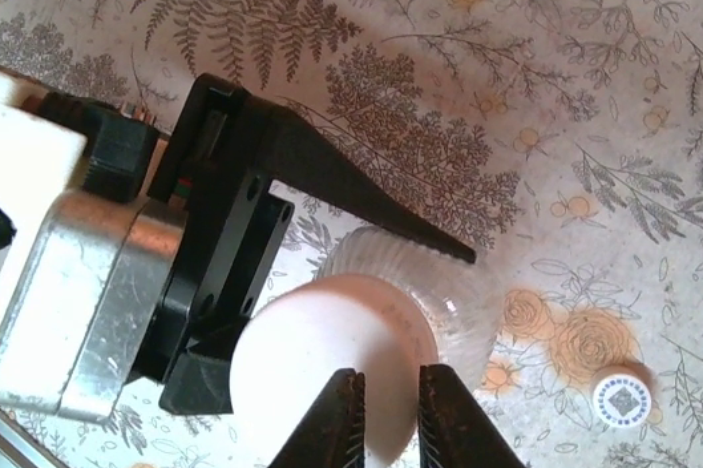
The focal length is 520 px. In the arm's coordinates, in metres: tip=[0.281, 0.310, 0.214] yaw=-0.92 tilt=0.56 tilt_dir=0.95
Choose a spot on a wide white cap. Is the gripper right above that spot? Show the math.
Wide white cap: at (295, 375)
Spot straight below the gripper: (394, 392)
Offset right in the image ~ -0.020 m
Offset up in the image ~ 0.002 m
Image right, in the arm's axes = (cos(yaw), sin(yaw)) = (cos(-0.92), sin(-0.92)) = (0.606, -0.796)
Image up, in the arm's axes = (-sin(yaw), cos(yaw)) = (0.796, 0.606)
Move = offset right * image right + offset up * image up = -0.020 * (0.606, -0.796) + 0.002 * (0.796, 0.606) = (-0.011, 0.017) m
Target = tip + move = (0.281, 0.310) + (-0.011, 0.017) = (0.270, 0.327) m
Length of the move = sqrt((-0.011)**2 + 0.017**2) = 0.02025 m
Lined up (within 0.02 m)? 0.02025 >= 0.02, so no
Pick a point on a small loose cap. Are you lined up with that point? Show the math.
Small loose cap: at (621, 398)
Spot straight below the gripper: (394, 392)
Offset right in the image ~ 0.086 m
Offset up in the image ~ -0.052 m
Image right, in the arm's axes = (cos(yaw), sin(yaw)) = (cos(-0.92), sin(-0.92)) = (0.606, -0.796)
Image up, in the arm's axes = (-sin(yaw), cos(yaw)) = (0.796, 0.606)
Move = offset right * image right + offset up * image up = 0.086 * (0.606, -0.796) + (-0.052) * (0.796, 0.606) = (0.011, -0.100) m
Target = tip + move = (0.281, 0.310) + (0.011, -0.100) = (0.292, 0.210) m
Length of the move = sqrt(0.011**2 + (-0.100)**2) = 0.101 m
Lined up (within 0.02 m)? 0.101 >= 0.02, so no
